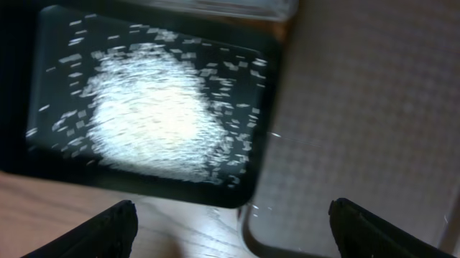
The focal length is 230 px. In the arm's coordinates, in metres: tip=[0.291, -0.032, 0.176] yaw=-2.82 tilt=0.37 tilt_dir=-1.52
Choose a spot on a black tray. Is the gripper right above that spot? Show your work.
Black tray: pixel (29, 158)
Spot straight below the gripper: (214, 141)
Offset right in the picture ≈ -0.206 m
Offset up in the picture ≈ -0.018 m
Picture right, in the arm's axes = (cos(yaw), sin(yaw)) = (cos(-2.82), sin(-2.82)) = (-0.949, -0.316)
Picture up, in the arm's axes = (-sin(yaw), cos(yaw)) = (0.316, -0.949)
Move = offset right × picture right + offset up × picture up = -0.206 × (-0.949, -0.316) + (-0.018) × (0.316, -0.949) = (0.190, 0.082) m
New position = tip + move = (0.291, -0.032) + (0.190, 0.082) = (0.481, 0.050) m
Length of the move = √(0.190² + 0.082²) = 0.207 m
Lined up (within 0.02 m)? 0.207 ≥ 0.02, so no
